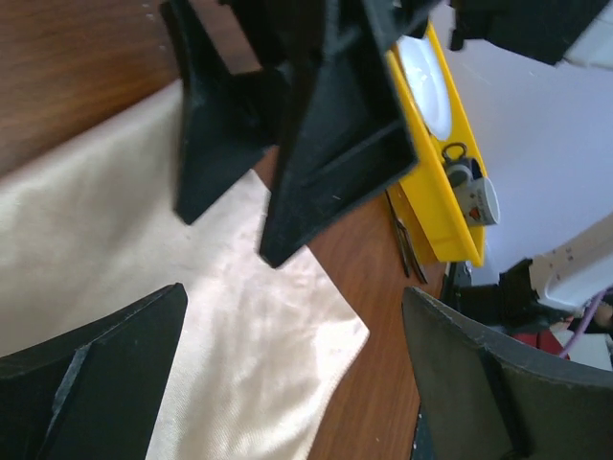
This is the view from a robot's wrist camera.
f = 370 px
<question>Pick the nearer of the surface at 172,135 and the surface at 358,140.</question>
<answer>surface at 358,140</answer>
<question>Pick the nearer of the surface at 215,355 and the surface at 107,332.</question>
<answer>surface at 107,332</answer>
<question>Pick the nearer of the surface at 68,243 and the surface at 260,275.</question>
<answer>surface at 68,243</answer>
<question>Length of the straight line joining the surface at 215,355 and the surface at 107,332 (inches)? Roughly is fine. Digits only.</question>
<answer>5</answer>
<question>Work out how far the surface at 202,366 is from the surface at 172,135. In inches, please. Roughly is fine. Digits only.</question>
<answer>5</answer>
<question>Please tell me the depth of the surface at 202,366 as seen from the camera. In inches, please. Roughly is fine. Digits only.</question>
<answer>8</answer>
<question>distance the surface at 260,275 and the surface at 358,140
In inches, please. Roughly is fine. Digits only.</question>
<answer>6</answer>
